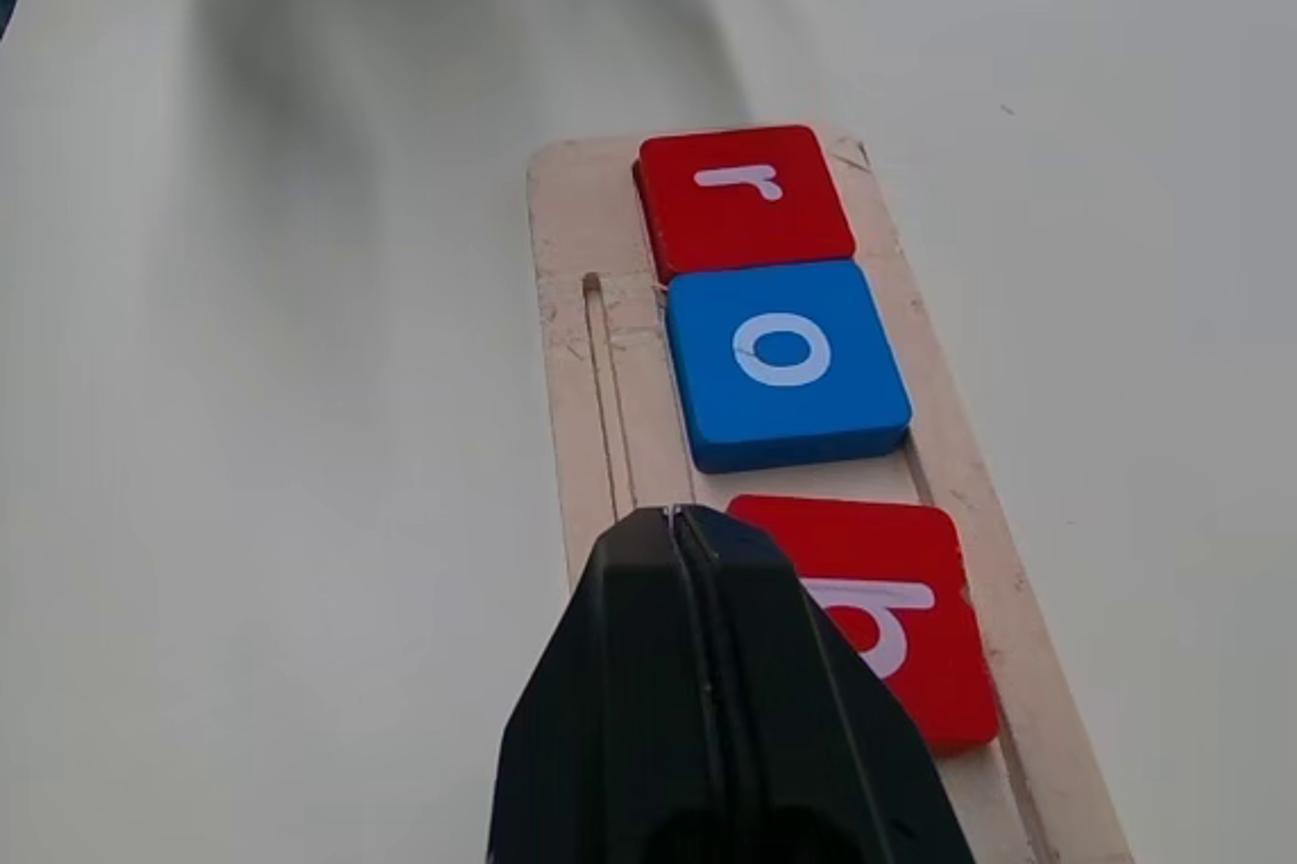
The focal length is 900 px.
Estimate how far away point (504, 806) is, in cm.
6.3
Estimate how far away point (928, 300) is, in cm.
15.1
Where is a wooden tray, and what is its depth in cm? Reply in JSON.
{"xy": [1030, 794], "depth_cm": 10.8}
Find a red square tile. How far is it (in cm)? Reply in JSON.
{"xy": [742, 198], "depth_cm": 14.9}
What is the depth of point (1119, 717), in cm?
11.6
